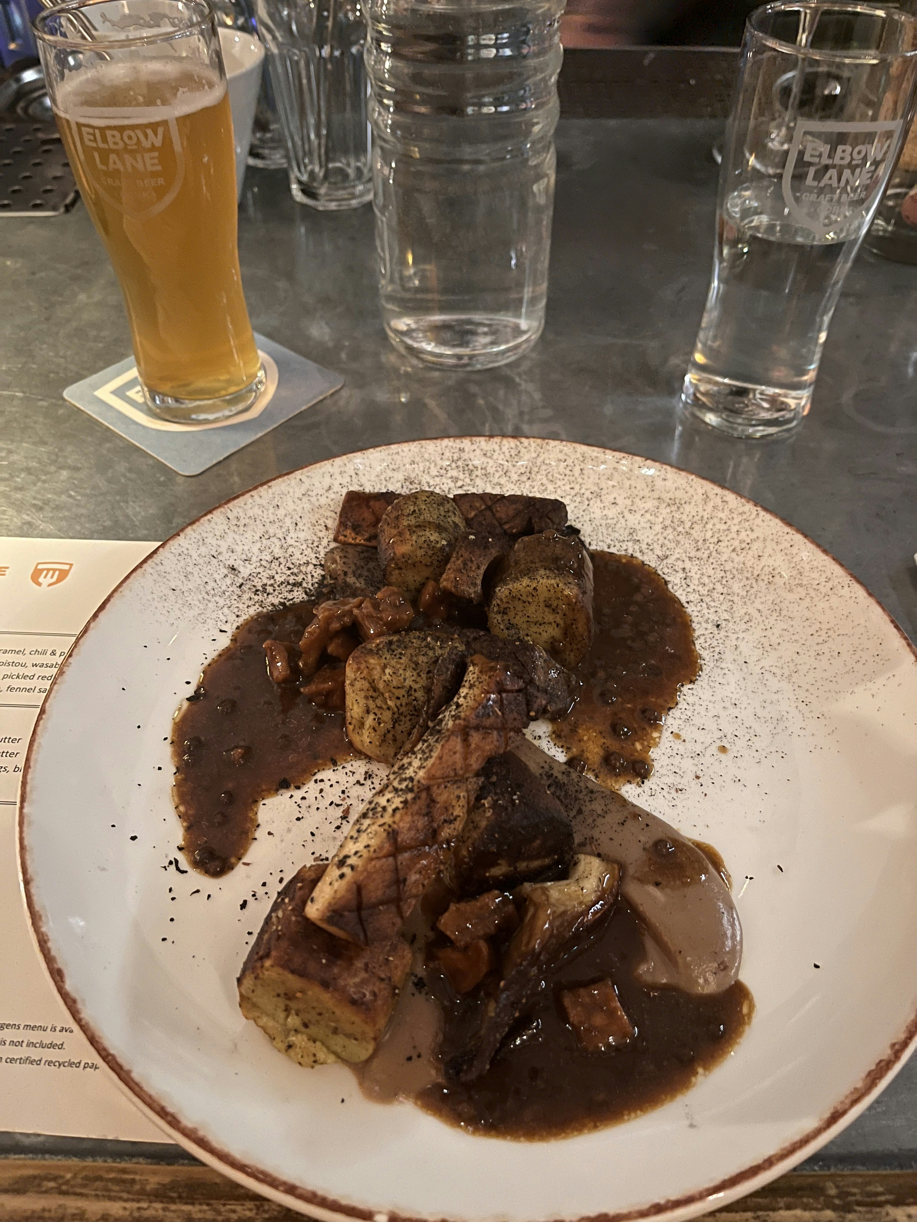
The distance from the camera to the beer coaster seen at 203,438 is 21.3 inches.
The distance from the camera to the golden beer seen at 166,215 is 18.0 inches.
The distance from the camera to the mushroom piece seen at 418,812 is 13.6 inches.
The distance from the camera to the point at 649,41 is 28.6 inches.
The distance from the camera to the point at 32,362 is 23.6 inches.
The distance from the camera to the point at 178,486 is 20.5 inches.
